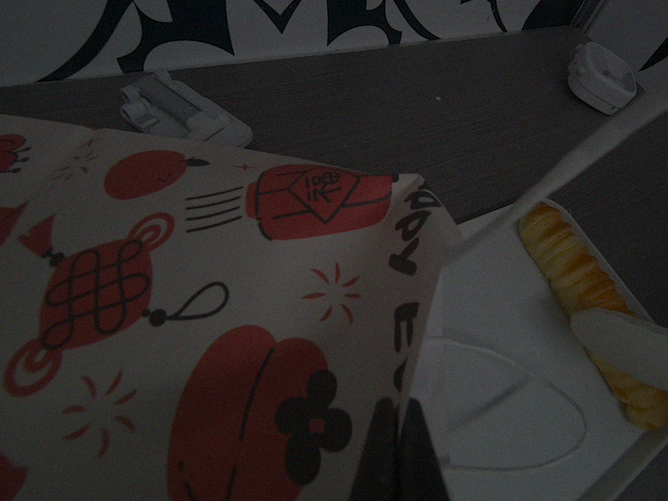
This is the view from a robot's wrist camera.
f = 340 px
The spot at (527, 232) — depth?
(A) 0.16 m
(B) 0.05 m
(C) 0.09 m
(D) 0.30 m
(D)
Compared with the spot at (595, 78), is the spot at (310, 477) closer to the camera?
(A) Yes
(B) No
(A)
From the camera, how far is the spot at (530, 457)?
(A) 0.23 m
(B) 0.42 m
(A)
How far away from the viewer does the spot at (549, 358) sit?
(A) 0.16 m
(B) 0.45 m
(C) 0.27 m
(C)
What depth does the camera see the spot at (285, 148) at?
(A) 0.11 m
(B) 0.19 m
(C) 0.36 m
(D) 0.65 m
(C)
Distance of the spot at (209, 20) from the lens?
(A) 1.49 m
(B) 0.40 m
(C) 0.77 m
(B)
